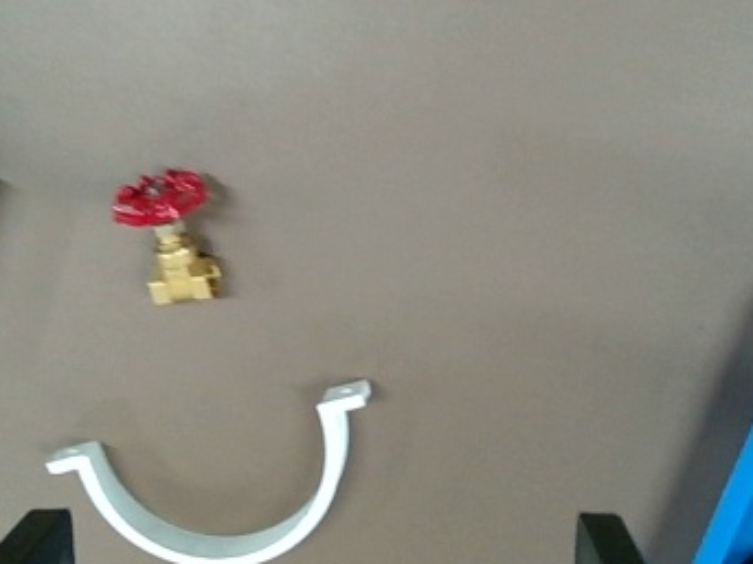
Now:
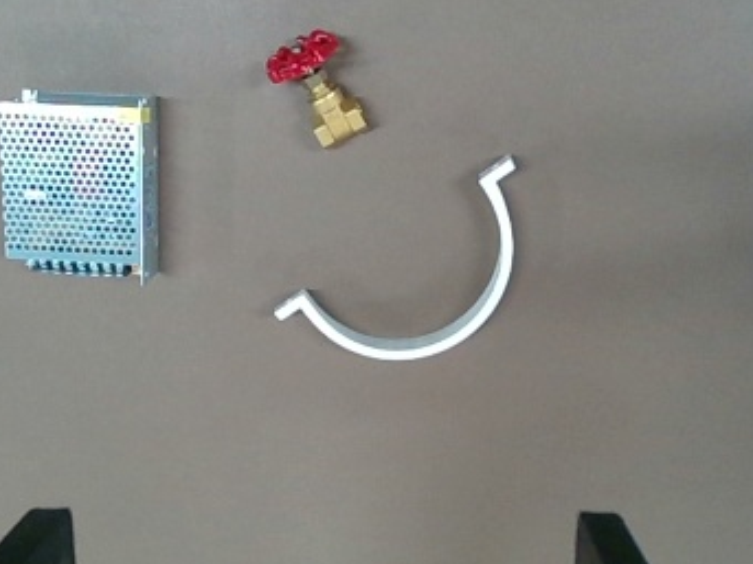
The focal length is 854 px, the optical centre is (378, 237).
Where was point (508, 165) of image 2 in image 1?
[360, 397]
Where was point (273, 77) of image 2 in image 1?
[118, 214]
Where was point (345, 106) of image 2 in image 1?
[195, 269]
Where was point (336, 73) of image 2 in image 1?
[202, 223]
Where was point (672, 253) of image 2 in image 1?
[518, 547]
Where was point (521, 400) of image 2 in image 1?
out of view
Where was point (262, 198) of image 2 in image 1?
[77, 328]
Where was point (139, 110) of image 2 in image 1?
out of view
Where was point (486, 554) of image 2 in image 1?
out of view
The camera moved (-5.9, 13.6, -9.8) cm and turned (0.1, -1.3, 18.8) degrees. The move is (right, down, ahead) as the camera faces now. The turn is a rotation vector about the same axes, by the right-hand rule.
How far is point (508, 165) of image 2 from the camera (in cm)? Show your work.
Same point in image 1: (360, 397)
Lens distortion: small
With the camera's turn undone = (360, 397) rotated by (-0.1, 1.3, -18.8) degrees = (432, 393)
Disparity in y = 393 - 165 = 228 px
Pixels from centre = 393 - 237 = 156 px
Depth = (focal length * move down - pixels from centre * move ahead) / disparity = (854 * 13.6 - 156 * (-9.8)) / 228 = (11614.4 - (-1528.8)) / 228 = 13143.2 / 228 = 57.6 cm
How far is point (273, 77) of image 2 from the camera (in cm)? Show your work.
Same point in image 1: (118, 214)
Lens distortion: small
With the camera's turn undone = (118, 214) rotated by (-0.1, 1.3, -18.8) degrees = (145, 297)
Disparity in y = 297 - 77 = 220 px
Pixels from centre = 297 - 237 = 60 px
Depth = (focal length * move down - pixels from centre * move ahead) / disparity = (854 * 13.6 - 60 * (-9.8)) / 220 = (11614.4 - (-588)) / 220 = 12202.4 / 220 = 55.5 cm
